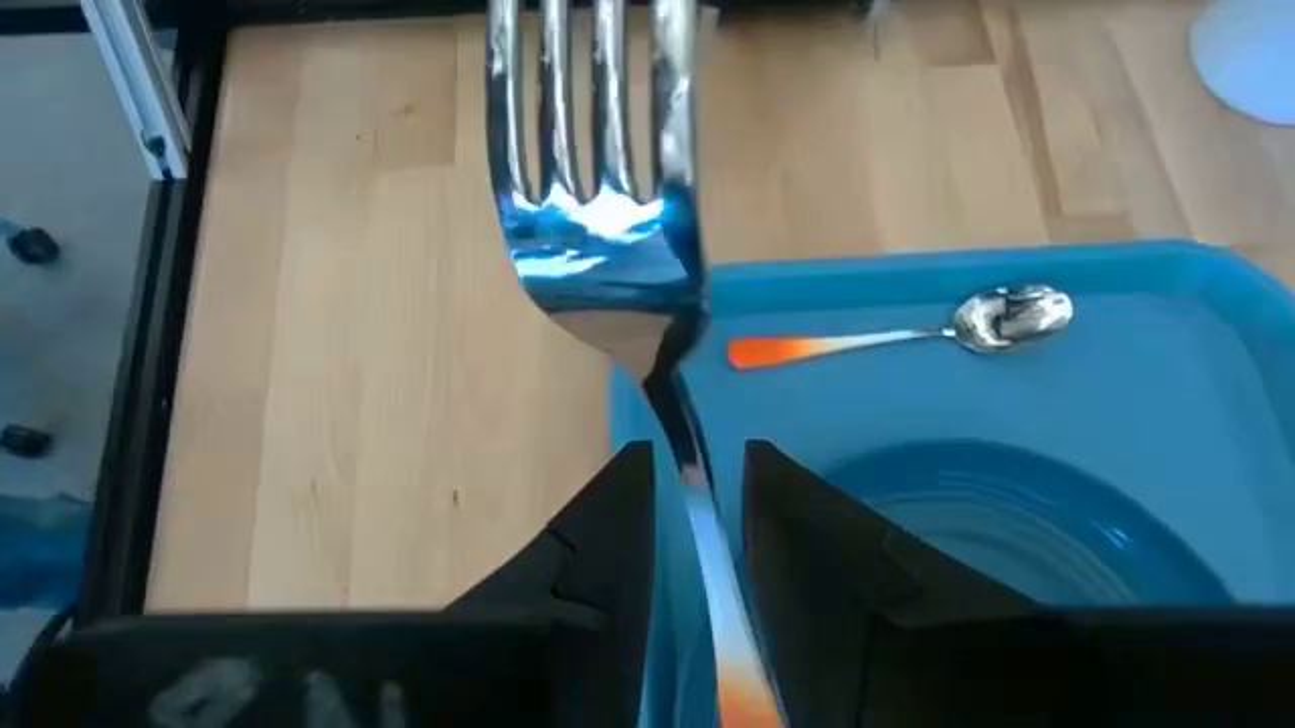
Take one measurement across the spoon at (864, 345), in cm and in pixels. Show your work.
Real size ≈ 15.9 cm
Endpoints: (743, 369), (1071, 306)
Size in pixels = sqrt((1071 - 743)^2 + (369 - 306)^2) = 334 px
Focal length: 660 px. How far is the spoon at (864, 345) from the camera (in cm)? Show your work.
Depth = focal length * real size / size in pixels = 660 * 15.9 / 334 = 31.4 cm
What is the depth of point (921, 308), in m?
0.34
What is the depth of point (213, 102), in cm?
39.4
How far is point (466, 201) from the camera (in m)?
0.37
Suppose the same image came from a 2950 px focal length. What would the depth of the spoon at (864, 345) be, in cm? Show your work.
Depth = focal length * real size / size in pixels = 2950 * 15.9 / 334 = 140.4 cm
